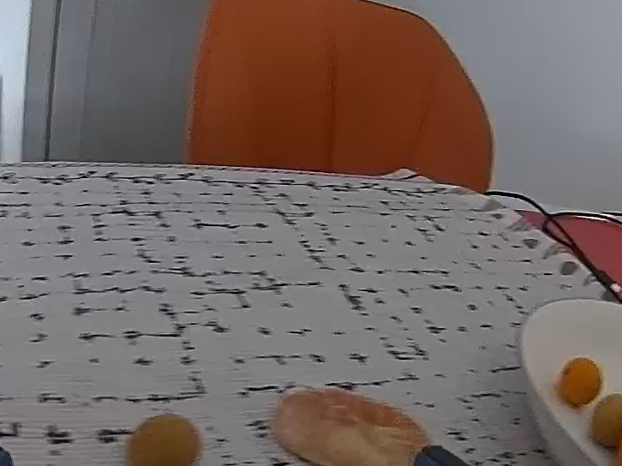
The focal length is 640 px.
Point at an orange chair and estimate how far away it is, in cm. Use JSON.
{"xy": [338, 86], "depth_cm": 82.0}
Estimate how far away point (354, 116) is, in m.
0.834
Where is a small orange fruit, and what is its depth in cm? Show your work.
Location: (164, 450)
Edges: (125, 450), (201, 450)
Size in the image = 201 - 125 = 76 px
Physical size: about 2.8 cm
Depth = focal length * physical size / size in the image = 640 * 2.8 / 76 = 23.6 cm
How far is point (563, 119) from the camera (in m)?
1.022
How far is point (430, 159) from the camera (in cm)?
84.6
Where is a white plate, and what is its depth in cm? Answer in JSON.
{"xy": [557, 334], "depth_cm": 31.4}
